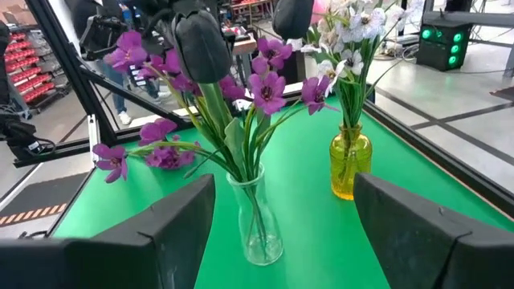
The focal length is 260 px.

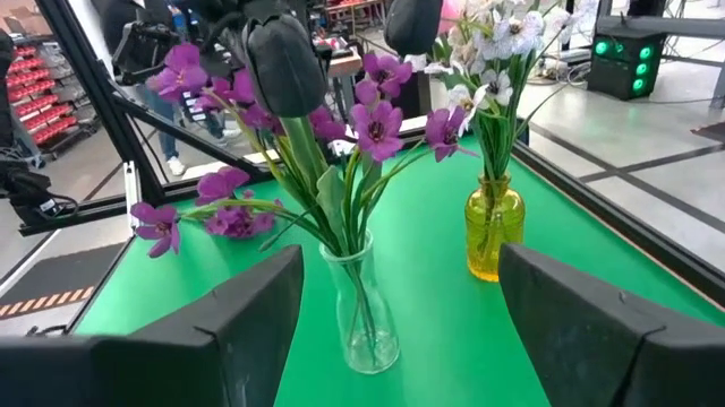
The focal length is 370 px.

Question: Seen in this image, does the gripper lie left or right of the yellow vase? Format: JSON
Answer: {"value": "left"}

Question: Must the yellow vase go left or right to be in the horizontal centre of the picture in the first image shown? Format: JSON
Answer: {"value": "left"}

